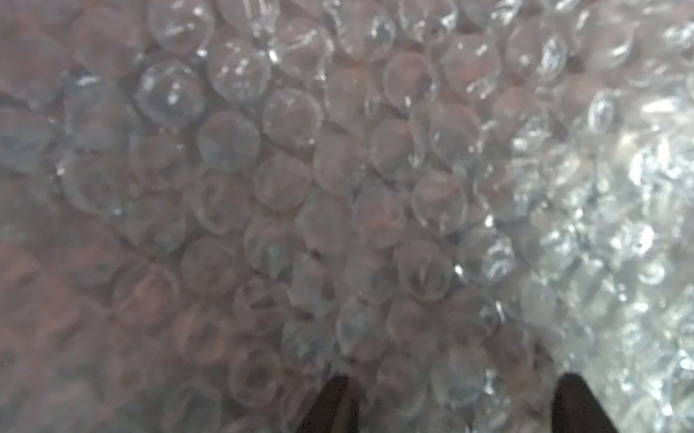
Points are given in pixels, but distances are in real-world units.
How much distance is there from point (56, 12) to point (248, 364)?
0.07 meters

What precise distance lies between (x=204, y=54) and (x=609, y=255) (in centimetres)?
8.0

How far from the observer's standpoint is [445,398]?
0.10 m

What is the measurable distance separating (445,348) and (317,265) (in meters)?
0.03

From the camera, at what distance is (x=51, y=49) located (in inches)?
3.95

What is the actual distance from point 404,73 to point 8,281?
0.08m

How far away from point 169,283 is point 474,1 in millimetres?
71

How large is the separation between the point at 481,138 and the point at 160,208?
57mm

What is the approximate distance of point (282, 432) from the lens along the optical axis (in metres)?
0.11

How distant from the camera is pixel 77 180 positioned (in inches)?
4.12

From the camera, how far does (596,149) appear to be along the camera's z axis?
0.09 metres

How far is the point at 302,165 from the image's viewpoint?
0.326 feet

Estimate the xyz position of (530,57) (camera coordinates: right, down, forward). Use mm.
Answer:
(32, -26, 90)

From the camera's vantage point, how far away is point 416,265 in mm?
101

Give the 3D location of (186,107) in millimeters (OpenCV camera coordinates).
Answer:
(-27, -18, 99)

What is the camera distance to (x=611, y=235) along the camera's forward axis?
0.10 metres

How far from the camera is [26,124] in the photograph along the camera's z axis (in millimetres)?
103

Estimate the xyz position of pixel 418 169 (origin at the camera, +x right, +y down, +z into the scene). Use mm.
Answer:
(13, -8, 97)
